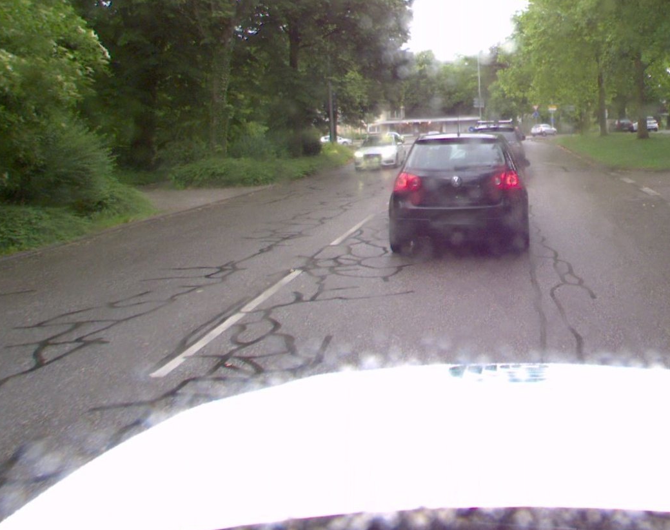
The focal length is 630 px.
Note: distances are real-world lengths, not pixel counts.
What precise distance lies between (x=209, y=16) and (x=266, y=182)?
5653 millimetres

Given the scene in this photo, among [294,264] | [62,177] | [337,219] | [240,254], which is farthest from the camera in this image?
[62,177]

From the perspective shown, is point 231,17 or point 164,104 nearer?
point 231,17

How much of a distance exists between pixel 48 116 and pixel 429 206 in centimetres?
657

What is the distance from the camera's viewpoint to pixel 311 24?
2525cm

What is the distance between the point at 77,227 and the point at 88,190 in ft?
3.53

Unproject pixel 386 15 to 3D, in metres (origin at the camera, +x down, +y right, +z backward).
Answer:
(-10.77, 2.23, -26.75)

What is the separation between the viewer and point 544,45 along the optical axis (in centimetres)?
3439

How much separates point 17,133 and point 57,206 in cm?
266

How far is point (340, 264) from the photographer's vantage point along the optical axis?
7.51 meters

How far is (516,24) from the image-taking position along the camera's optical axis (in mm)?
34462

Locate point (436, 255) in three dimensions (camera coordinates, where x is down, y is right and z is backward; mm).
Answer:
(-90, 1261, -7593)

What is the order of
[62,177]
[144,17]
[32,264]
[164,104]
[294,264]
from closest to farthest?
[294,264] → [32,264] → [62,177] → [144,17] → [164,104]

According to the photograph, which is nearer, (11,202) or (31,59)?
(31,59)

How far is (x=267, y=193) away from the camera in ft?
59.7

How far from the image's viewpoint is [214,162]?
21461mm

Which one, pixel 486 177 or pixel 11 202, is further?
pixel 11 202

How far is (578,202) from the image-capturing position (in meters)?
11.6

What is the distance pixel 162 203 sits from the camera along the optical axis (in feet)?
56.5

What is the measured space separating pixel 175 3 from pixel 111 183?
8.36 metres

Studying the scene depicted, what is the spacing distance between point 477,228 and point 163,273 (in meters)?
3.61

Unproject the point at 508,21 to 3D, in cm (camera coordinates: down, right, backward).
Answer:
(-1486, 1081, -3639)

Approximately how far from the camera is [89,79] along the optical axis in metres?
11.9
